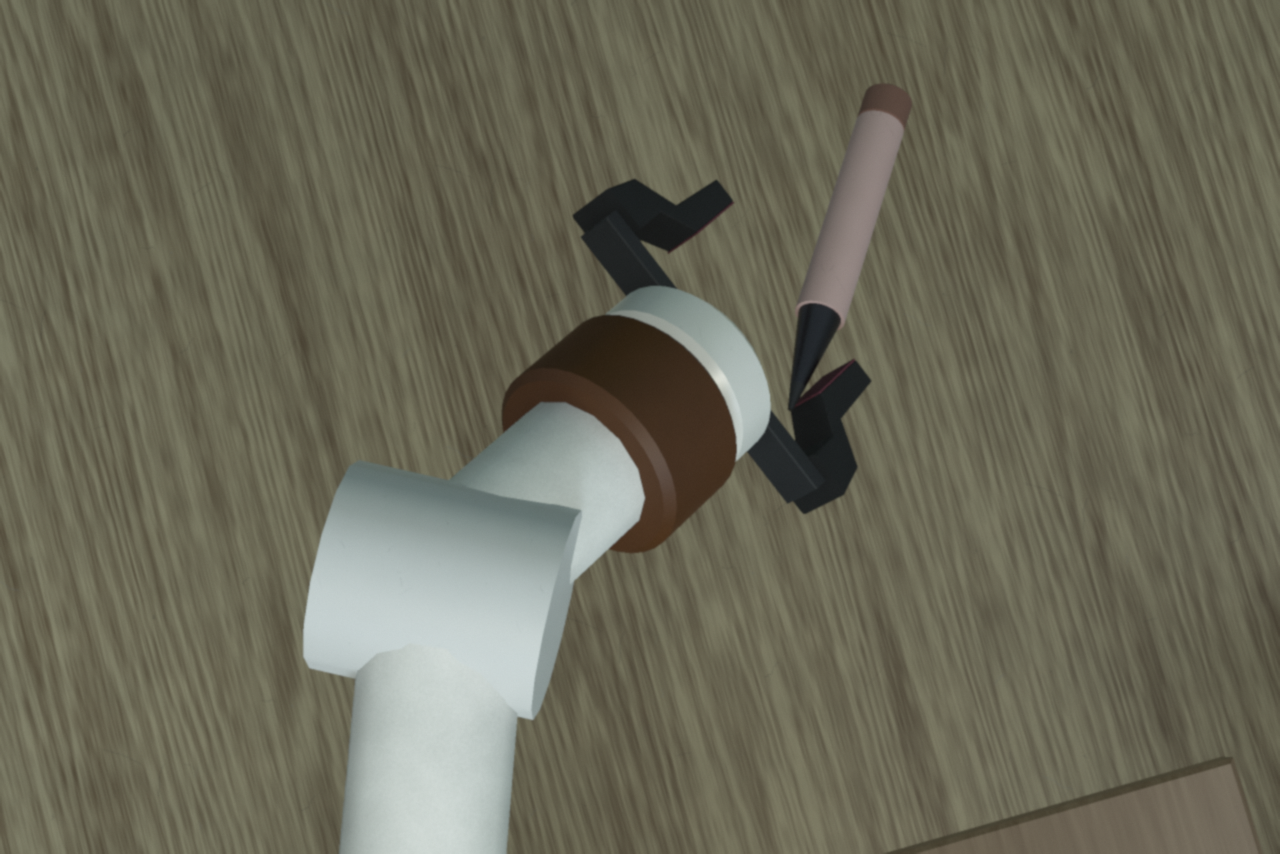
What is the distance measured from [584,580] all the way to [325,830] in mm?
239

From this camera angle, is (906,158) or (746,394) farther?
(906,158)

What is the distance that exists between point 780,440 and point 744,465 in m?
0.863

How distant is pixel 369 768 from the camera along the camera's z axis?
2.594 feet

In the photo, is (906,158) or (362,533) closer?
(362,533)

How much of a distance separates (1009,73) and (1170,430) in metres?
0.265

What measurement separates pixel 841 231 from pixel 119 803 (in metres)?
0.967

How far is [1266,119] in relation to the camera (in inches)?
69.73

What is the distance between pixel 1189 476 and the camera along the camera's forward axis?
5.728 feet

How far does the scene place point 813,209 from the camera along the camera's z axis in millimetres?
1780

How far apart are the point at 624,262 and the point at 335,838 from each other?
0.932m

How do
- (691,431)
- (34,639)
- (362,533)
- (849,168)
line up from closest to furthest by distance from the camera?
(362,533)
(691,431)
(849,168)
(34,639)

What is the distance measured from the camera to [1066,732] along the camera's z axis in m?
1.731

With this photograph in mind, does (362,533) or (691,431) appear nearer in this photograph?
(362,533)

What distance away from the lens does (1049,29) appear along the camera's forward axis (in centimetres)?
178.6

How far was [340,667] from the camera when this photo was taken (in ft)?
2.657

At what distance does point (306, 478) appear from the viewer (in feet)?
5.827

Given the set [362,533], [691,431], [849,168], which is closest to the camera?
[362,533]

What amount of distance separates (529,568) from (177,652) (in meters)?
1.021

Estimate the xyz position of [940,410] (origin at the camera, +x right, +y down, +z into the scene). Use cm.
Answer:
(20.1, -1.1, 176.0)

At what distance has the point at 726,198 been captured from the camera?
921 mm

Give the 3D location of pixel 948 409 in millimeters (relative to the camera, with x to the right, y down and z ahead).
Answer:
(206, -12, 1759)

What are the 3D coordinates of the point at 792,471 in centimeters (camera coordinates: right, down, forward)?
(5.2, 1.5, 90.4)
